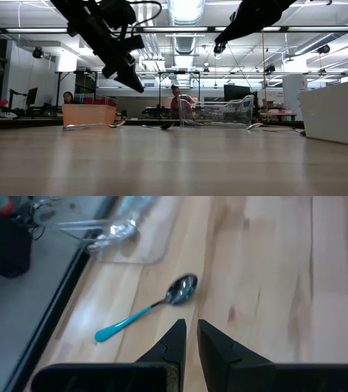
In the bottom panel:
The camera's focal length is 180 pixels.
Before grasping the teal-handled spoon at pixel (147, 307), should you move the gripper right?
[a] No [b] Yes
a
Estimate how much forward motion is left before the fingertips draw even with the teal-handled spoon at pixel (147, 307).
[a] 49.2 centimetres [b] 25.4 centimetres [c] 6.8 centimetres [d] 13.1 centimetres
d
